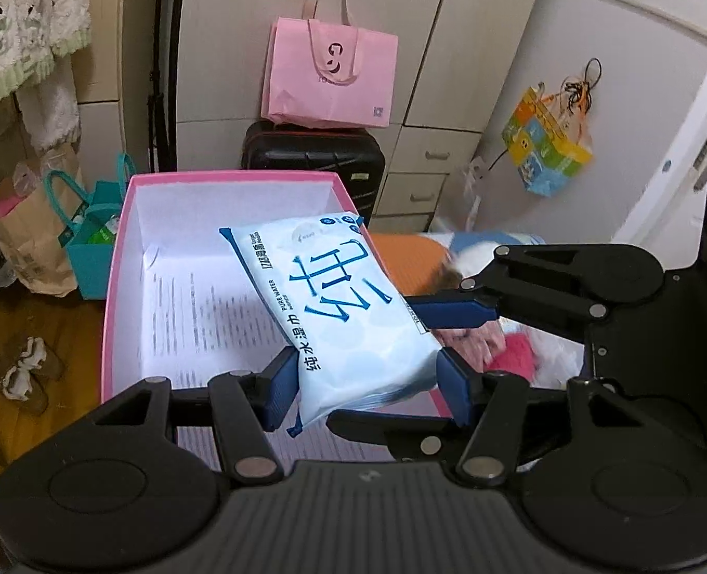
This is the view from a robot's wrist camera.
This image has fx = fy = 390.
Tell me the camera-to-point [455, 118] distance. About 47 inches.
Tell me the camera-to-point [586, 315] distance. About 5 inches.
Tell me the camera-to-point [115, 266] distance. About 10 inches.
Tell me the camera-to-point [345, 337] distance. About 6 inches.
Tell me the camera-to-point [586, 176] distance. About 35 inches.
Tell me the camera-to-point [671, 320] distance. About 5 inches.
